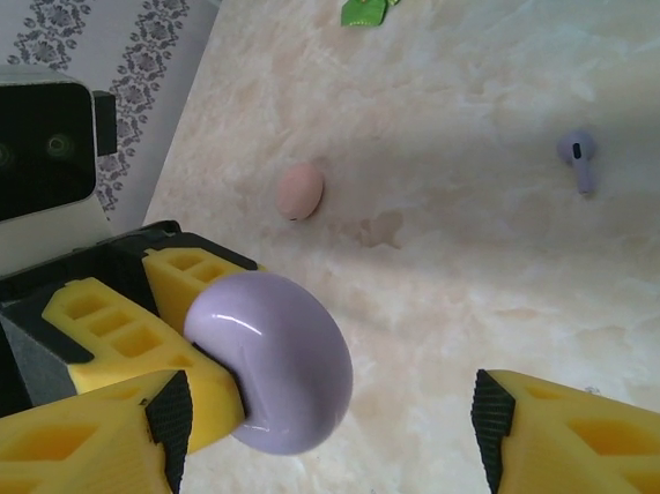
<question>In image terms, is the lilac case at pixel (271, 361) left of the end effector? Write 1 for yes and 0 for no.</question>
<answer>1</answer>
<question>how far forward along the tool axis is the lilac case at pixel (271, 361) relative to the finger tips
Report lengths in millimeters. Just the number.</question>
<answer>12</answer>
